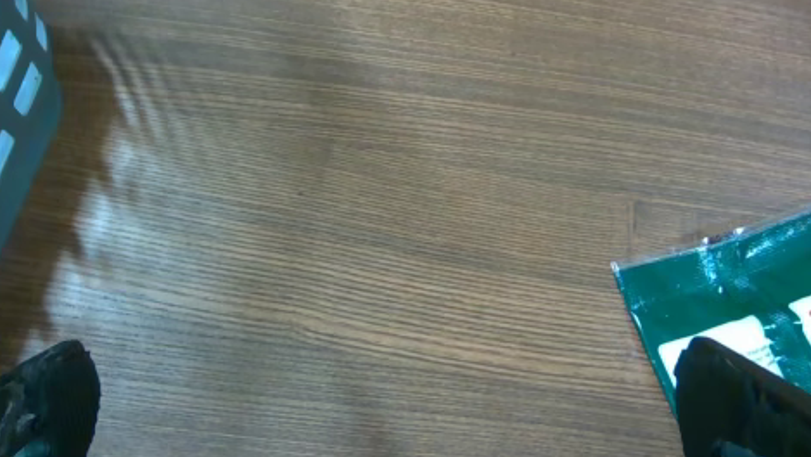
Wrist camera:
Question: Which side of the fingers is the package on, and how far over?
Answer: 19.5 cm right

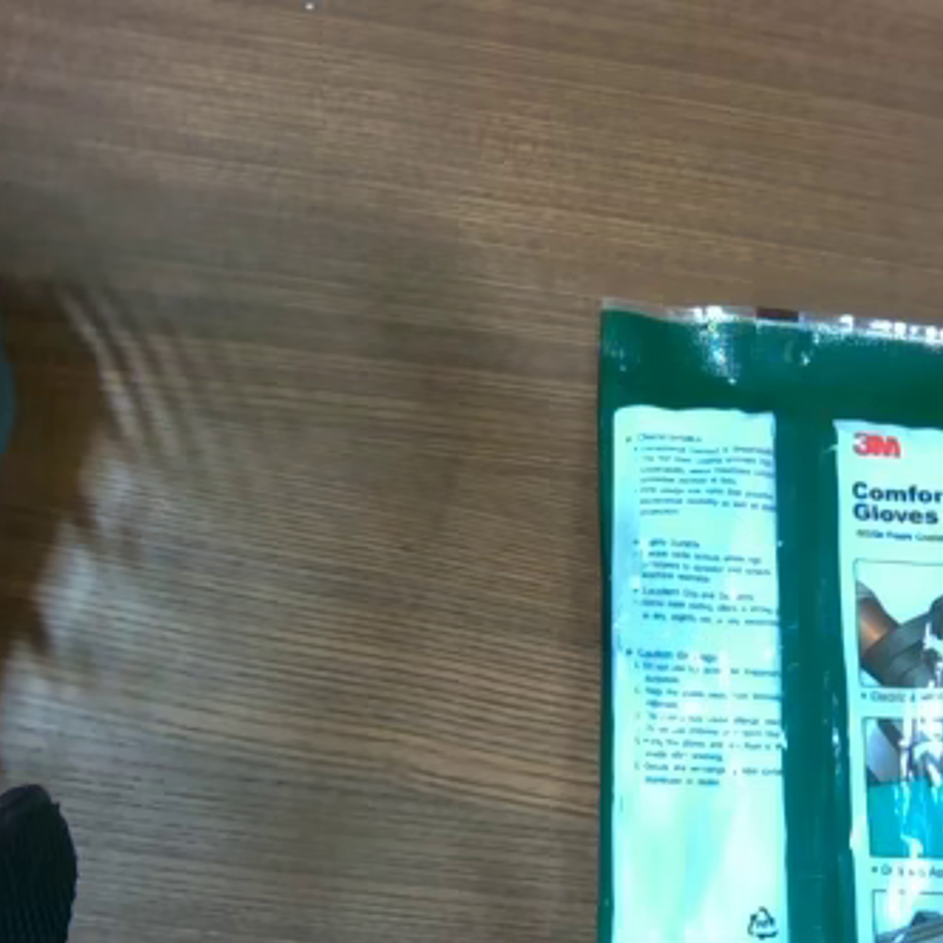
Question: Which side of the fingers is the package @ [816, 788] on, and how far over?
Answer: 7.5 cm right

